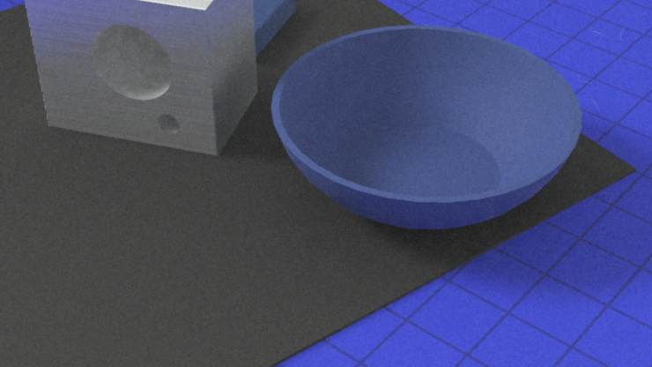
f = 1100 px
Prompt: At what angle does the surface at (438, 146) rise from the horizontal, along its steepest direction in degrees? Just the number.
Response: 0

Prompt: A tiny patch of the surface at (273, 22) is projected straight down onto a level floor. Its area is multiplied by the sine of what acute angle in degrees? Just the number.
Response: 0

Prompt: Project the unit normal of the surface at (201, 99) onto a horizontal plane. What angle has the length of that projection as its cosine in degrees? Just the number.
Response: 0

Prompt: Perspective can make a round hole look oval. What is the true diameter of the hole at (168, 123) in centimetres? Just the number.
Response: 1.0

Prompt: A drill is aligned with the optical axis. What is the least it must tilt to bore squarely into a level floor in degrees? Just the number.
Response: 51

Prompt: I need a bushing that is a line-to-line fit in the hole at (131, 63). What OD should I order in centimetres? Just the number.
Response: 3.5

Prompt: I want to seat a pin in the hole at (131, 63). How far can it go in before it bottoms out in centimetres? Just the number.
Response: 3.4

